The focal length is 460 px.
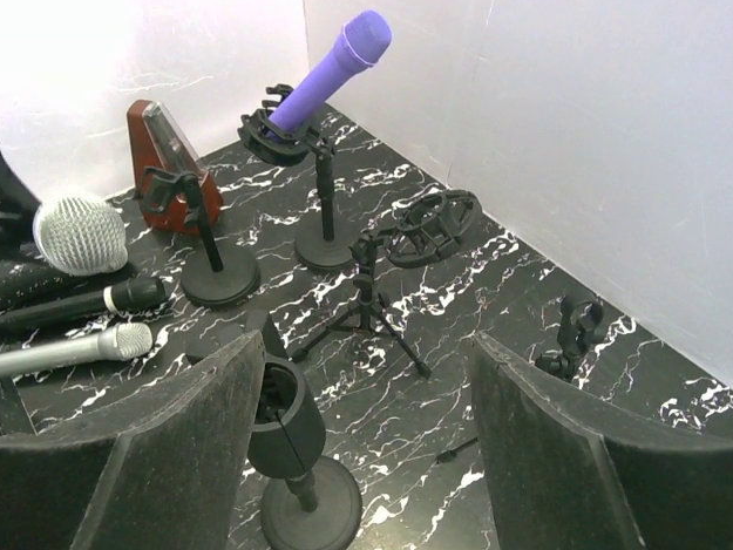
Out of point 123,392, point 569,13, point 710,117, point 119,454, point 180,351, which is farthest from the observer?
point 180,351

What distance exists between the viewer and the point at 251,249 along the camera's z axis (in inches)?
28.77

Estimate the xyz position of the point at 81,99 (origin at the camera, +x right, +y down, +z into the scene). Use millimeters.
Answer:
(-449, -277, 723)

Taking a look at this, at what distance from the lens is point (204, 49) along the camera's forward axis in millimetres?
804

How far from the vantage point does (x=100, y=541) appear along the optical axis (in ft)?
0.207

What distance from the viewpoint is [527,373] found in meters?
0.105

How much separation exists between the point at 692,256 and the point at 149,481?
0.653m

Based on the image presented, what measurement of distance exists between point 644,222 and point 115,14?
2.639 feet

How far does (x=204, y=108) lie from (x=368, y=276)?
0.576m

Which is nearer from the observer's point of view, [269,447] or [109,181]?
[269,447]

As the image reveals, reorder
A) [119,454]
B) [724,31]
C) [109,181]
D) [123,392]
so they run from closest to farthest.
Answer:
[119,454] → [724,31] → [123,392] → [109,181]

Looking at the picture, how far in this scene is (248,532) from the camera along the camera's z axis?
0.482m

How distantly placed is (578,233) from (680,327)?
18.3 cm

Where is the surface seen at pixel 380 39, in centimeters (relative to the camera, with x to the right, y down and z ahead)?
(1.4, -23.6, 46.2)

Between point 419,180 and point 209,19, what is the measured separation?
450 millimetres

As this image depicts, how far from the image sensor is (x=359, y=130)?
0.931 meters

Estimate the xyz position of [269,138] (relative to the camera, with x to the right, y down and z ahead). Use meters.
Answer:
(-0.116, -0.162, 0.552)

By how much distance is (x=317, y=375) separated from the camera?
0.596 m

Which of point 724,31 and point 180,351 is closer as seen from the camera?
point 724,31

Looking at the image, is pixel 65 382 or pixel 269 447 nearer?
pixel 269 447

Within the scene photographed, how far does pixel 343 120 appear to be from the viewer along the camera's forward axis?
3.129 ft

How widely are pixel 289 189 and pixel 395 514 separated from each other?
21.72 inches

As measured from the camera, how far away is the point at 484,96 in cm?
68.0
